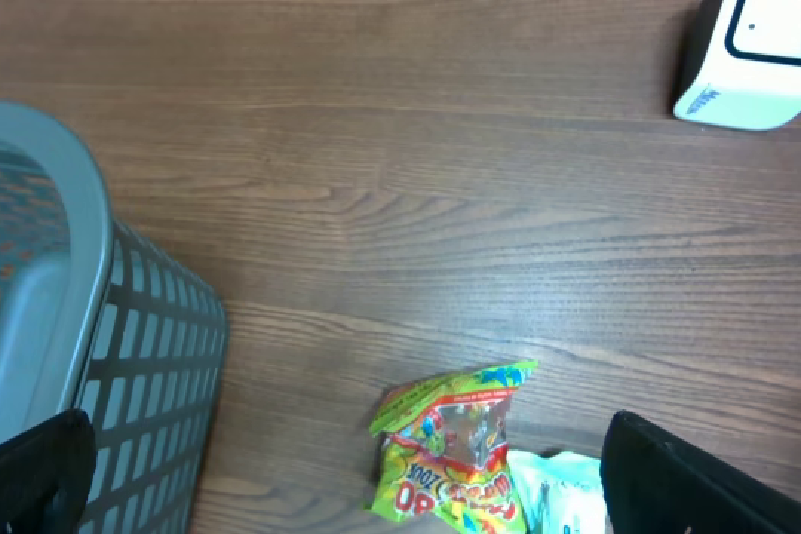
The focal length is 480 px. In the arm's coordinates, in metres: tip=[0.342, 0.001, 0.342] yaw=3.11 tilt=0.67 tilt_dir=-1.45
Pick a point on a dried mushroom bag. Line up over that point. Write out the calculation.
Dried mushroom bag: at (439, 417)
Where the gripper would land: (387, 384)
Gap right in the picture ≈ 0.043 m
Gap up in the picture ≈ -0.024 m
Picture right, in the arm's axes = (cos(yaw), sin(yaw)) = (cos(3.11), sin(3.11)) = (-1.000, 0.032)
Picture up, in the arm's axes = (-sin(yaw), cos(yaw)) = (-0.032, -1.000)
Move = gap right × picture right + gap up × picture up = 0.043 × (-1.000, 0.032) + (-0.024) × (-0.032, -1.000) = (-0.042, 0.025) m
Goal = tip + move = (0.342, 0.001) + (-0.042, 0.025) = (0.300, 0.026) m
Length of the move = √((-0.042)² + 0.025²) = 0.049 m
Lined up to begin with (within 0.02 m)? 0.049 ≥ 0.02, so no
